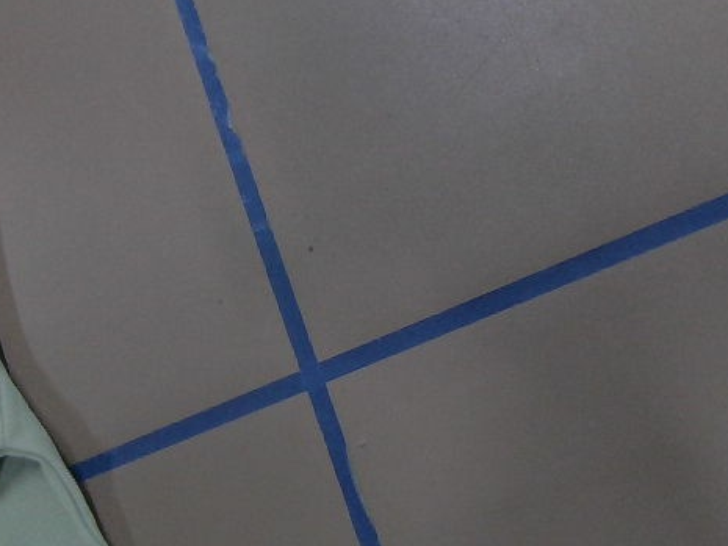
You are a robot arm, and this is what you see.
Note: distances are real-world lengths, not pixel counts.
Can you estimate how far the spot at [609, 293] is from the spot at [467, 66]? -> Around 123 millimeters.
For this image, determine the depth of the spot at [609, 293]. -> Around 307 millimeters.
Work out which of the spot at [537, 532] and the spot at [213, 413] is closer to the camera. -> The spot at [537, 532].
For the log: distance between the spot at [174, 318] and the spot at [143, 321]? -> Around 18 millimeters.
how far is the spot at [213, 413] from the spot at [537, 532] in real life -> Around 164 millimeters.
